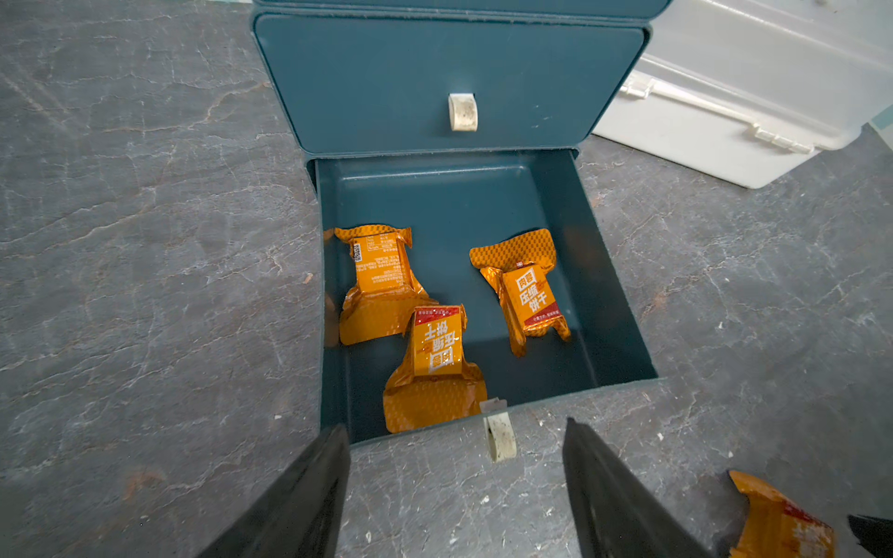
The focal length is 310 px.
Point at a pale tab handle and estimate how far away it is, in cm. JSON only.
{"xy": [463, 107], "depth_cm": 16.1}
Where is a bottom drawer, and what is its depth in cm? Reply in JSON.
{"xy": [466, 200], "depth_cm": 28.0}
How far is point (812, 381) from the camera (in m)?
0.26
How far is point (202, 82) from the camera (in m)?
0.30
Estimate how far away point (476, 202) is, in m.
0.28
